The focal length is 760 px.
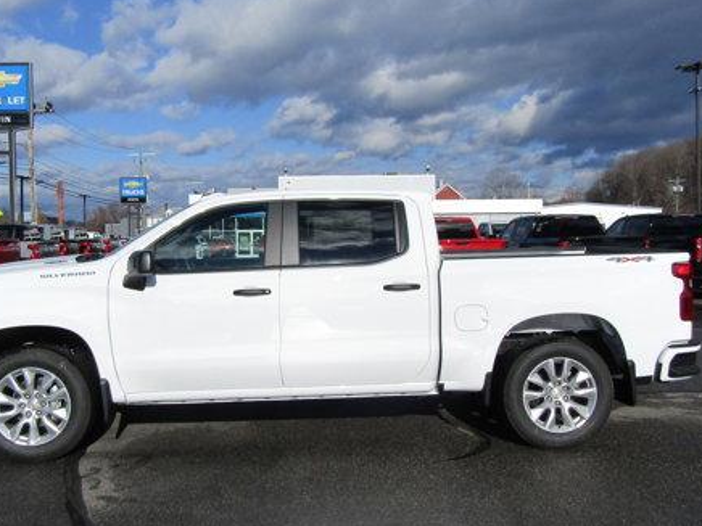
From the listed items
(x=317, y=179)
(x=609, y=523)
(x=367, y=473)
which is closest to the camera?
(x=609, y=523)

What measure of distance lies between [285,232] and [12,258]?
1240 cm

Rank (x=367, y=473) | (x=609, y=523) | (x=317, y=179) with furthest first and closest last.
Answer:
(x=317, y=179), (x=367, y=473), (x=609, y=523)

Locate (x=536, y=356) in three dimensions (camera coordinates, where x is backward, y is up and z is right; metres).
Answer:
(-5.53, -0.66, 1.32)

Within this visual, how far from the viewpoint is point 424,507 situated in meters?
4.55

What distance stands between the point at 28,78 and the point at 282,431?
3544cm

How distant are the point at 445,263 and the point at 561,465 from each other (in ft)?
5.19

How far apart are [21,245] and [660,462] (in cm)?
1533

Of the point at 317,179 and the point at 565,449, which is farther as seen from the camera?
the point at 317,179

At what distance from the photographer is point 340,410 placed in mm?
6661

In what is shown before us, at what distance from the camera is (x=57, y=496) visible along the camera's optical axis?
4693 mm

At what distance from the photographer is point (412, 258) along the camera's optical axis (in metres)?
5.45

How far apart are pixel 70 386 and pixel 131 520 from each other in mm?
1287

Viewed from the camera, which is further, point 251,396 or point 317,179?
point 317,179

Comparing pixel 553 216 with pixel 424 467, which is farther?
pixel 553 216

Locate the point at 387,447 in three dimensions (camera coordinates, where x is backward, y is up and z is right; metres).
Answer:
(-5.66, -1.36, 0.26)

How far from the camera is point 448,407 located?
22.3ft

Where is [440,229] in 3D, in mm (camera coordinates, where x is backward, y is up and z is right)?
(-20337, 897, 2353)

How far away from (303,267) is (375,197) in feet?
2.55

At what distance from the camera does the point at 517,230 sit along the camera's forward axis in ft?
65.7

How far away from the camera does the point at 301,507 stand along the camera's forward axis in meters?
4.53

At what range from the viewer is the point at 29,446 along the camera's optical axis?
5252 millimetres

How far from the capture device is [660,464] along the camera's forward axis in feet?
17.5
